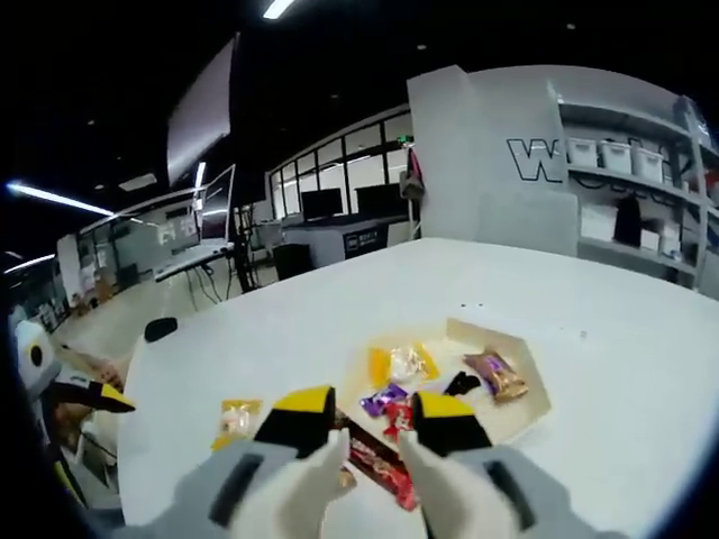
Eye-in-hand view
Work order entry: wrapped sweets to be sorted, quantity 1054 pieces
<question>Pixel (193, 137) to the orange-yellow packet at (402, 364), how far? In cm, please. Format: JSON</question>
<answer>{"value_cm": 84.8}</answer>
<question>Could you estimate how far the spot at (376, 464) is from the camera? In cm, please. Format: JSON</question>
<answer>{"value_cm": 14.2}</answer>
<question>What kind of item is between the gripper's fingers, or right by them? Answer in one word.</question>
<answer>Snack</answer>
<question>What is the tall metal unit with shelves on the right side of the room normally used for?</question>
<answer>It is normally used for storing things such as bins and boxes.</answer>
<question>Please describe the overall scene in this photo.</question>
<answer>A gripper with black and yellow fingers reaches over a white table where small, colourful wrapped snacks lie in and around a pale, shallow tray. Behind the table is a large indoor workspace with screens, desks, glass partitions and a shelving unit. The ceiling is dark with bright strip lights.</answer>
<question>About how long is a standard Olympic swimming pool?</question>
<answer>A standard Olympic swimming pool is 50 metres long.</answer>
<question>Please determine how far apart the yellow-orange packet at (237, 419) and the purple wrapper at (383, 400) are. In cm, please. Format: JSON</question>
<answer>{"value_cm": 15.0}</answer>
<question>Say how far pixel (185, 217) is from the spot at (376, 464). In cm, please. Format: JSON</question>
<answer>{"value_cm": 699.5}</answer>
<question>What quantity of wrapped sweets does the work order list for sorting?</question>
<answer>The work order lists 1054 pieces.</answer>
